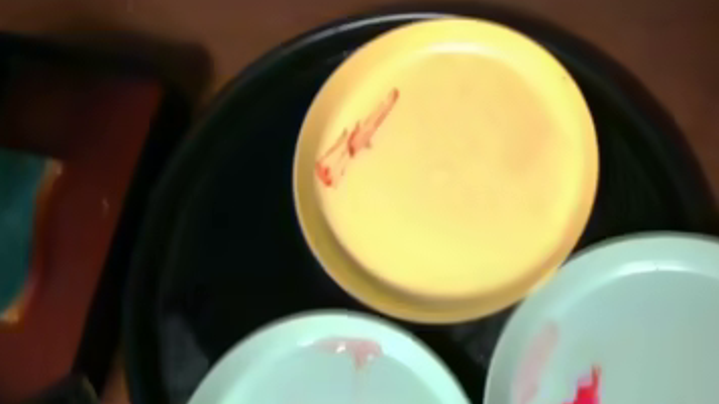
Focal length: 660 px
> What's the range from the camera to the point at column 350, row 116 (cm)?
43.0
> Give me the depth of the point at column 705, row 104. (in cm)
36.8
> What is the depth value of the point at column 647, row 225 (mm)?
363
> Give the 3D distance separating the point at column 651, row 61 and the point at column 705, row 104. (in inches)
1.6
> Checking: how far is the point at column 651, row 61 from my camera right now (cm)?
38.4
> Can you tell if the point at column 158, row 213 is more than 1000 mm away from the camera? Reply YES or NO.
NO
